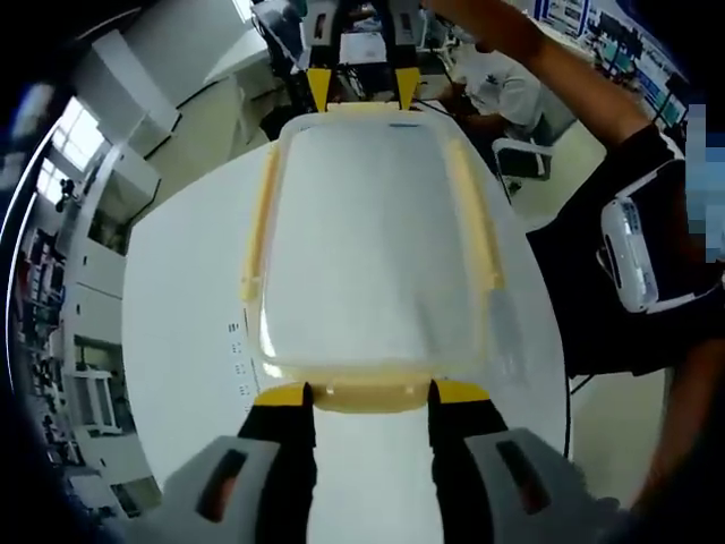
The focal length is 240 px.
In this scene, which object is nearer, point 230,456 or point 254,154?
point 230,456

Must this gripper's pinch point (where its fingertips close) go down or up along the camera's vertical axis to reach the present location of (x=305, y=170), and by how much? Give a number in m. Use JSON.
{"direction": "up", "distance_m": 0.133}

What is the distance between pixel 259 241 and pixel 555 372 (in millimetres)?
481

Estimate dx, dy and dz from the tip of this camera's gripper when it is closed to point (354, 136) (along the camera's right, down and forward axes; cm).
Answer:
(-1.0, -16.3, 5.2)

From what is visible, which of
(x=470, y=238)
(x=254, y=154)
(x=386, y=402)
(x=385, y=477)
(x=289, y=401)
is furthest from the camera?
(x=254, y=154)

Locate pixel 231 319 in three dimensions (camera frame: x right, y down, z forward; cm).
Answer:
(-27.2, 9.3, 41.5)

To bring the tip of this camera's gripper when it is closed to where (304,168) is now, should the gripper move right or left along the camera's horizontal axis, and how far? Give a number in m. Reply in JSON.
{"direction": "left", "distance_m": 0.050}

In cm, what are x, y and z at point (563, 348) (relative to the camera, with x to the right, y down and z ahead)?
(39.0, 15.3, 34.1)

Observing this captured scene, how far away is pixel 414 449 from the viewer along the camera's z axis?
0.308 m

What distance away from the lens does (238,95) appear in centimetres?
135.3

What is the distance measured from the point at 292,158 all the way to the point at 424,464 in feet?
1.501

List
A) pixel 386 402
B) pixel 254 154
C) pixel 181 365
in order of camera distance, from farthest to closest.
pixel 254 154 > pixel 181 365 > pixel 386 402

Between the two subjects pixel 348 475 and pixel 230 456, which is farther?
pixel 348 475

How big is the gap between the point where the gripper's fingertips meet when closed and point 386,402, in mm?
25

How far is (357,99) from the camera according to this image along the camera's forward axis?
1608 millimetres

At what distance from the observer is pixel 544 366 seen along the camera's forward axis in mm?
313

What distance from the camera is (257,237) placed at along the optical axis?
0.455 ft

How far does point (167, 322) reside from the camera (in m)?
0.436

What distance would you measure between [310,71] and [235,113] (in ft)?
8.935

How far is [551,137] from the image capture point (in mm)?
632

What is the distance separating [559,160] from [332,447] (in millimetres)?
2051

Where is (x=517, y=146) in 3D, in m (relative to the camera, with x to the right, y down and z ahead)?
(0.515, -0.434, 0.628)

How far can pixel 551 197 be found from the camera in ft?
3.752

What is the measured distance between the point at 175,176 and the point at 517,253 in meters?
2.817

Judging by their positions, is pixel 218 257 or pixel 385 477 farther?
pixel 218 257

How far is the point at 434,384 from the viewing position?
0.098 metres

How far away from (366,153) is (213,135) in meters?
2.659
